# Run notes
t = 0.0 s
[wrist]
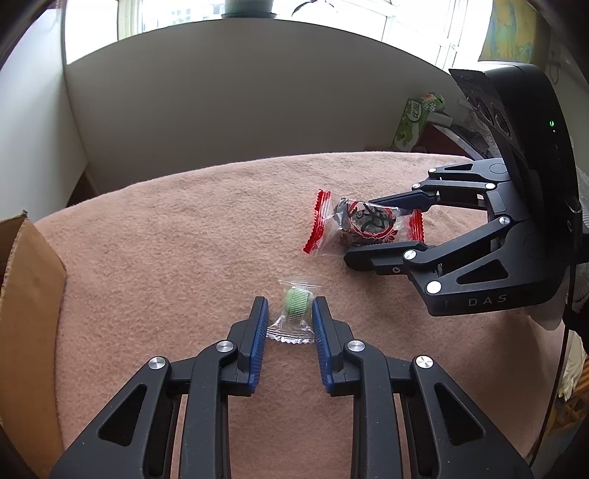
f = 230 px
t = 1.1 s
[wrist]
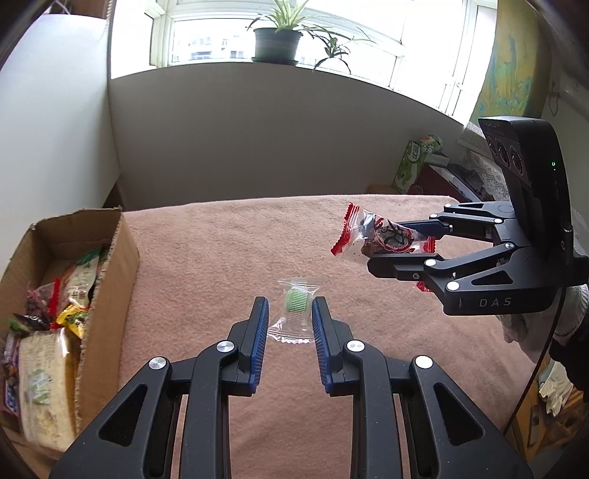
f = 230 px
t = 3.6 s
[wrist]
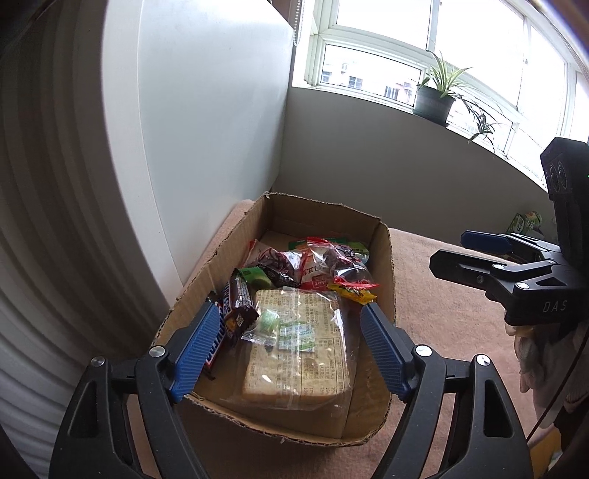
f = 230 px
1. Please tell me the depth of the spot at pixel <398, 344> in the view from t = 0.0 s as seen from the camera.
about 4.7 in
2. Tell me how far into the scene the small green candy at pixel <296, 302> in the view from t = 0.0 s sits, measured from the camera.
about 4.8 in
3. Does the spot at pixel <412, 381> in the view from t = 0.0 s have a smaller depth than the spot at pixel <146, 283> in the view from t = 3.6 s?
yes
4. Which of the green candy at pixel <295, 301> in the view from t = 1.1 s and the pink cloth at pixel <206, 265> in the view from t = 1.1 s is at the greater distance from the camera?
the pink cloth
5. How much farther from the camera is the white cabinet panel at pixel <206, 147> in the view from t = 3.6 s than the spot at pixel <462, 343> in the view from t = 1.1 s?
2.6 in
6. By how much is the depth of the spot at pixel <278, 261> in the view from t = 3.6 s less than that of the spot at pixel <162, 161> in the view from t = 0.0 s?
12.3 in
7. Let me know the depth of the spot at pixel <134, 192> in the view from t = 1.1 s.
about 24.6 in
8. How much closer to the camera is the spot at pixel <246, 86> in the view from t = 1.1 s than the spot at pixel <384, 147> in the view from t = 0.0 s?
12.2 in
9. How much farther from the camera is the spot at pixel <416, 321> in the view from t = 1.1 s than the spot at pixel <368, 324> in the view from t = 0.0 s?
3.1 in
